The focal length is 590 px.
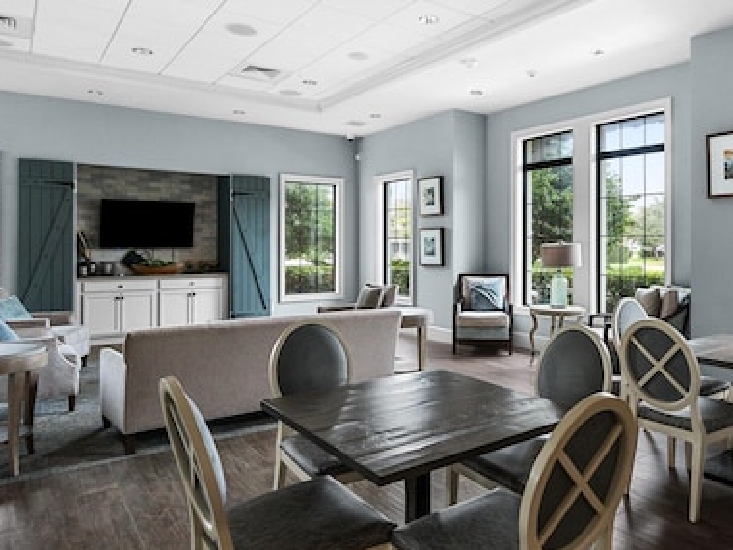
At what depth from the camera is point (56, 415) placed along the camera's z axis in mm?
4799

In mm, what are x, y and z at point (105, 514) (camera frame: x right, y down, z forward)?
(-1227, 1140, 3107)

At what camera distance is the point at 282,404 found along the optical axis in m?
2.41

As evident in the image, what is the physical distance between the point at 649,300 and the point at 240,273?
5.56 metres

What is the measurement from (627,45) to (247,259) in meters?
5.75

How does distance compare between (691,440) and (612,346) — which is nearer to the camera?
(691,440)

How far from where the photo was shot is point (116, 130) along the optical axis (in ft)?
25.6

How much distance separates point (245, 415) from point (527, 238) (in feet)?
13.5

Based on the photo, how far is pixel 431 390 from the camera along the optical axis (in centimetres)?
251

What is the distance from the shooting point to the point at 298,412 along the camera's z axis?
7.47ft

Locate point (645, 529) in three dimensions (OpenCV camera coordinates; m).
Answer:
(1.27, 1.16, 2.59)

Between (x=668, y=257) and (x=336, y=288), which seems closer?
(x=668, y=257)

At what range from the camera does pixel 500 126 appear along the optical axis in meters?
7.36

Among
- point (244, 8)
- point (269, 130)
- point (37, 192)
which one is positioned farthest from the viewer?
point (269, 130)

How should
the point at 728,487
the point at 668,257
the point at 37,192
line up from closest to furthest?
the point at 728,487 → the point at 668,257 → the point at 37,192

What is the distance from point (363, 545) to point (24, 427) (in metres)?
3.58

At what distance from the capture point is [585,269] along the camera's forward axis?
6308mm

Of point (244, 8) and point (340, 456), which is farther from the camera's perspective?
point (244, 8)

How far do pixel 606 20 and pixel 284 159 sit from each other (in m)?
5.62

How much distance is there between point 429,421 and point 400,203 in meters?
6.83

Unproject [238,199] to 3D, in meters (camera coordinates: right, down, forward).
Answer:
(-1.74, -1.07, 8.49)

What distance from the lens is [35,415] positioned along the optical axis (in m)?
4.82

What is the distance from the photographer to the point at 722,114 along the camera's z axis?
4.22 m
